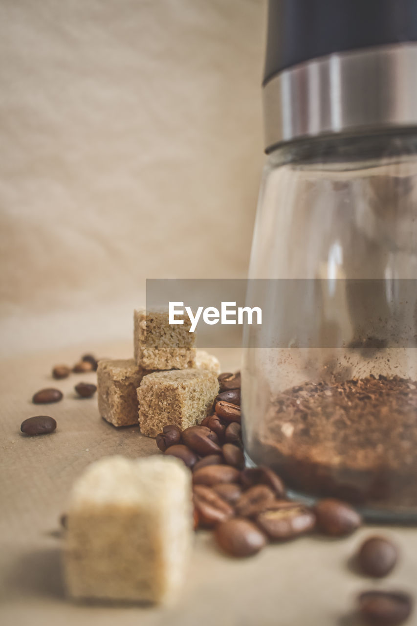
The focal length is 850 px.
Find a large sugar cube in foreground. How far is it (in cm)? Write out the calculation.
Location: (129, 530)
Endpoints: (106, 599), (153, 456)
Size in the image = √((153 - 106)² + (599 - 456)²) = 151 px
Physical size ≈ 2.2 cm
Distance = focal length × physical size / size in the image = 850 × 2.2 / 151 = 12.4 cm
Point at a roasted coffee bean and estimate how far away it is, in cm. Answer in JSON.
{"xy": [286, 521], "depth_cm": 13.7}
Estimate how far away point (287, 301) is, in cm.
17.1
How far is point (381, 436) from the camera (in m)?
0.14
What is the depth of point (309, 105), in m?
0.14
